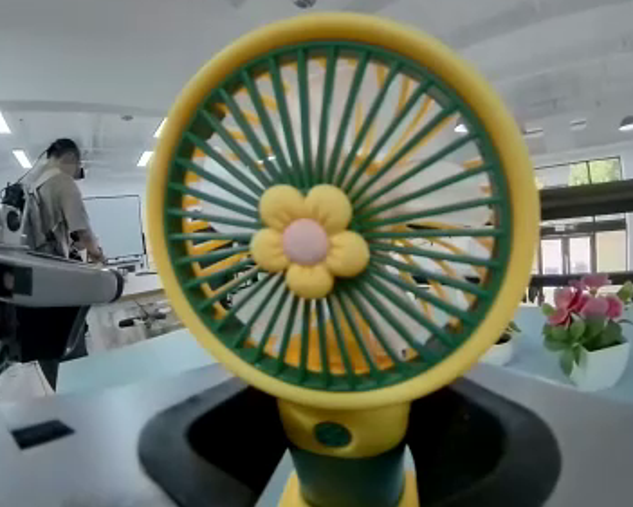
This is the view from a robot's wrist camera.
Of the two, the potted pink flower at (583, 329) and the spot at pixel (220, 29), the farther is the spot at pixel (220, 29).
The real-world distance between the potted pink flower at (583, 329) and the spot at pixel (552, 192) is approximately forty-six centimetres.
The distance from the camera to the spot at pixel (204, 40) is two hundred twenty-six centimetres.
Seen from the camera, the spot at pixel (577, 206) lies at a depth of forty-six centimetres.
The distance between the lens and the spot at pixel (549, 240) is five hundred five centimetres.
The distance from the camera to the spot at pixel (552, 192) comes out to fifty centimetres.
